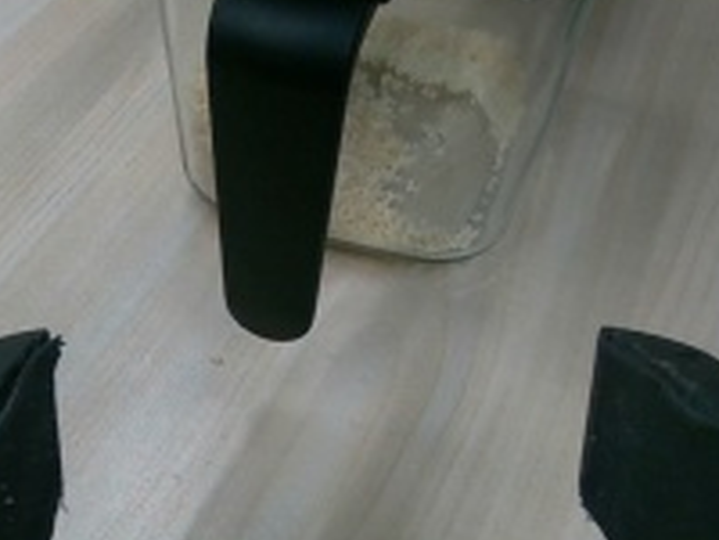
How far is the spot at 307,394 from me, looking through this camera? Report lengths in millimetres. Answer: 148
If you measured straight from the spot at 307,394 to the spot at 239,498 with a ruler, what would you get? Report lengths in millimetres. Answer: 24
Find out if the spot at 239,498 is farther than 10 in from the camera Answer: Nope.
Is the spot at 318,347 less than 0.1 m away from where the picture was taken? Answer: Nope.
